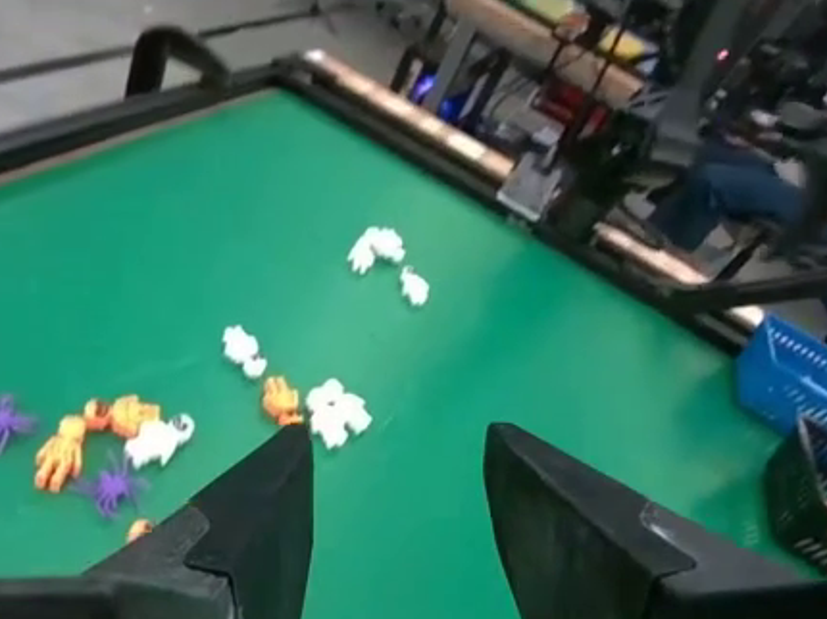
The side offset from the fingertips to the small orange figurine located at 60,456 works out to 13.7 cm to the left.
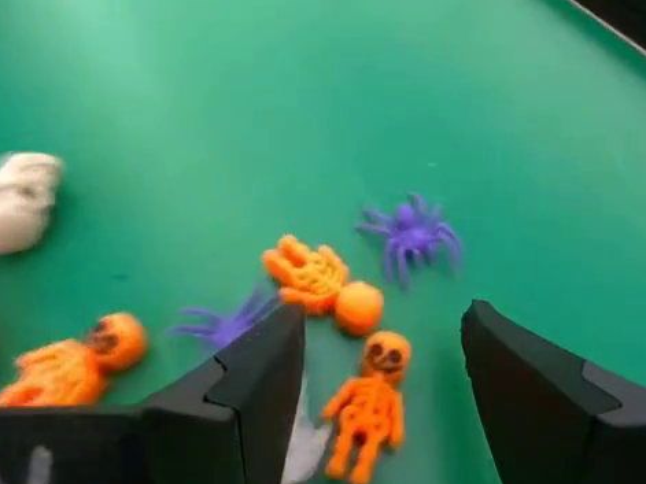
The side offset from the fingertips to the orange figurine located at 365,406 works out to 0.5 cm to the left.
